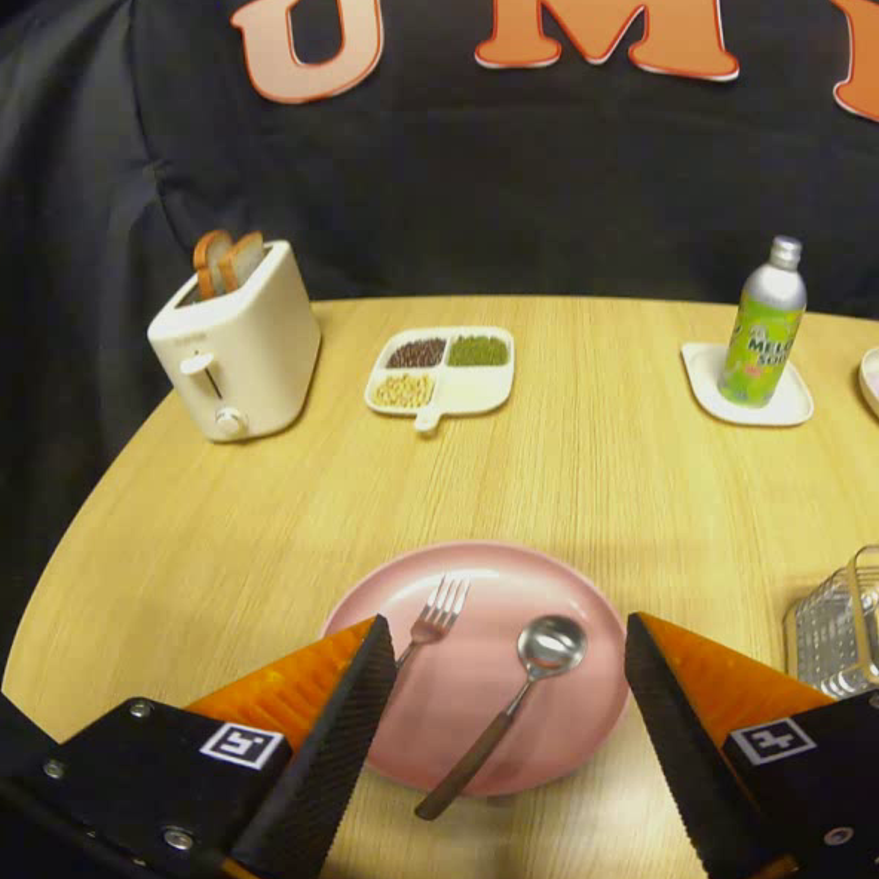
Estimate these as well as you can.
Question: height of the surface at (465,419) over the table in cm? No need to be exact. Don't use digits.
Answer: Zero centimetres.

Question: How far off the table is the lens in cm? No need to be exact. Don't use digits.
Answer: Thirty-four centimetres.

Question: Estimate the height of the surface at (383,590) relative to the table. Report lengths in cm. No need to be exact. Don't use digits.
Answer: Two centimetres.

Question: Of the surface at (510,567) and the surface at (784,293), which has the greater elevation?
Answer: The surface at (784,293).

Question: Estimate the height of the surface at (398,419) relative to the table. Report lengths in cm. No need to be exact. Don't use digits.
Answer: Zero centimetres.

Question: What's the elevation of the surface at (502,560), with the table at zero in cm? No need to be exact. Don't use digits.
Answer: Two centimetres.

